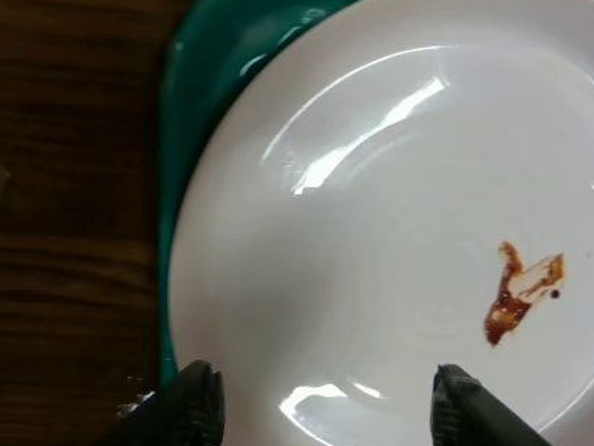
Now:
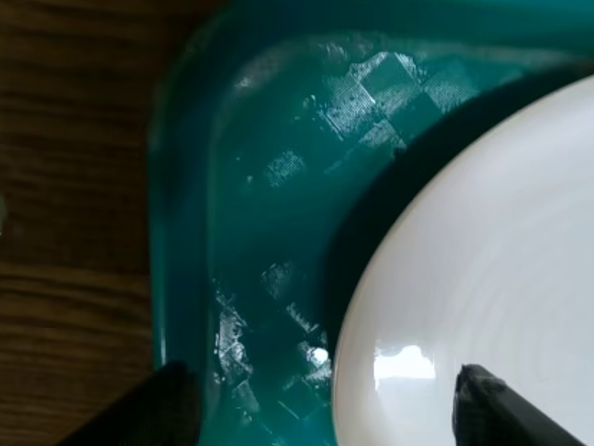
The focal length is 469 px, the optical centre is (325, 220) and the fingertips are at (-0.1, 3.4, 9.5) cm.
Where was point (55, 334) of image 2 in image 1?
[49, 310]
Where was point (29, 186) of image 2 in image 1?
[30, 152]
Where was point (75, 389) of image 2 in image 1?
[70, 372]
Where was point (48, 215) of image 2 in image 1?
[48, 181]
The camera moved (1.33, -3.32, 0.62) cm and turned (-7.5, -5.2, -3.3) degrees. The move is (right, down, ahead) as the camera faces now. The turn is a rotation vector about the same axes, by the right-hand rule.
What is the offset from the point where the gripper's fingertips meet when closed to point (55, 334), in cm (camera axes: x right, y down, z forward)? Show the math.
Same point in image 1: (49, 310)
Lens distortion: small
With the camera's turn undone = (49, 310) rotated by (7.5, 5.2, 3.3) degrees = (104, 231)
Parallax in y = 231 - 334 = -103 px
Pixels from centre = 231 - 220 = 11 px
Depth = (focal length · move down - pixels from centre · move ahead) / parallax = (469 · (-3.32) - 11 · 0.62) / (-103) = (-1557.08 - 6.82) / (-103) = -1563.9 / (-103) = 15.2 cm
Right of the camera = (x - centre x) · depth / focal length = (55 - 325) · 15.2 / 469 = -8.8 cm
Down from the camera = (y - centre y) · depth / focal length = (334 - 220) · 15.2 / 469 = 3.7 cm
From the fingertips = (right, down, depth) - fingertips = (-8.8, 3.7, 15.2) - (-0.1, 3.4, 9.5) = (-8.7, 0.3, 5.7) cm
Between the fingers? no
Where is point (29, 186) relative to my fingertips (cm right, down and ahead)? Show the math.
Same point in image 1: (30, 152)
Lens distortion: small
With the camera's turn undone = (30, 152) rotated by (7.5, 5.2, 3.3) degrees = (85, 77)
Parallax in y = 77 - 186 = -109 px
Pixels from centre = 77 - 220 = -143 px
Depth = (focal length · move down - pixels from centre · move ahead) / parallax = (469 · (-3.32) - (-143) · 0.62) / (-109) = (-1557.08 - (-88.66)) / (-109) = -1468.42 / (-109) = 13.5 cm
Right of the camera = (x - centre x) · depth / focal length = (29 - 325) · 13.5 / 469 = -8.5 cm
Down from the camera = (y - centre y) · depth / focal length = (186 - 220) · 13.5 / 469 = -1.0 cm
From the fingertips = (right, down, depth) - fingertips = (-8.5, -1.0, 13.5) - (-0.1, 3.4, 9.5) = (-8.4, -4.4, 4.0) cm
Between the fingers? no
